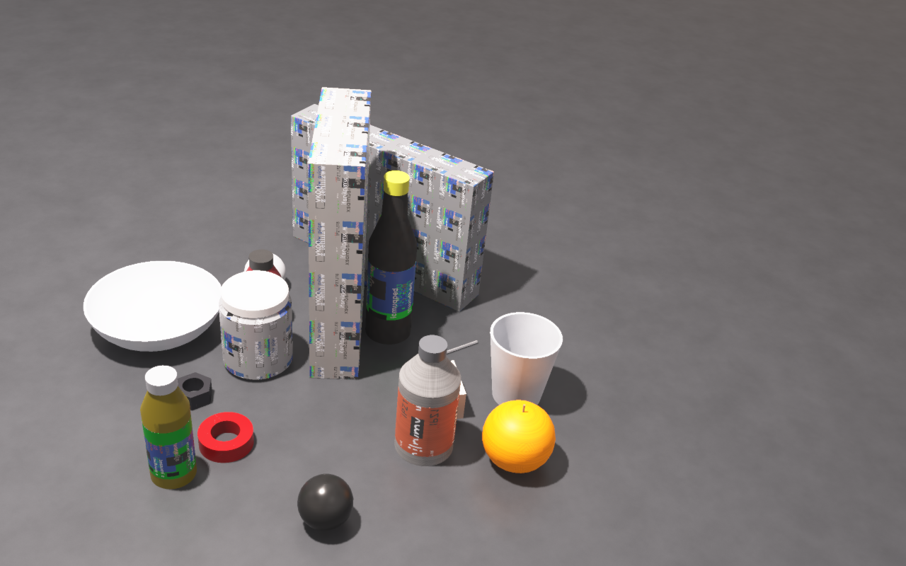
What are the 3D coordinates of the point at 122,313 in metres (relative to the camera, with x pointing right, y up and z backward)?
(-0.425, -0.039, -1.189)

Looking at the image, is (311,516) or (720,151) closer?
(311,516)

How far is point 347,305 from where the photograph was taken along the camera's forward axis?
3.509ft

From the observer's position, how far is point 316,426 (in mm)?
1066

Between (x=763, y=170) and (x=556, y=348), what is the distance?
2.672 ft

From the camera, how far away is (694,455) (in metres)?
1.080

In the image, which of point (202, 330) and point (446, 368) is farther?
point (202, 330)

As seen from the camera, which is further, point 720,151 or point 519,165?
point 720,151

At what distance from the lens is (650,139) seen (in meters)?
1.755

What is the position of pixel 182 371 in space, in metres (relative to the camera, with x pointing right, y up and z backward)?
(-0.329, -0.107, -1.123)

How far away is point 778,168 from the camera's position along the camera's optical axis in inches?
66.94

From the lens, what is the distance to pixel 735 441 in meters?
1.105

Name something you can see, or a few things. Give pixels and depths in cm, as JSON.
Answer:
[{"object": "jar", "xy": [255, 325], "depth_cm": 106.5}, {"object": "bowl", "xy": [153, 305], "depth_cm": 121.3}]

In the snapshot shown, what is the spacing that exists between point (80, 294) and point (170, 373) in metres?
0.384

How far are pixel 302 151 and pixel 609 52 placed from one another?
1.048 meters

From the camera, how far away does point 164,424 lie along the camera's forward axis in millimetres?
920

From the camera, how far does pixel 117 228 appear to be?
53.55 inches

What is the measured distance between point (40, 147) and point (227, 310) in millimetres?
678
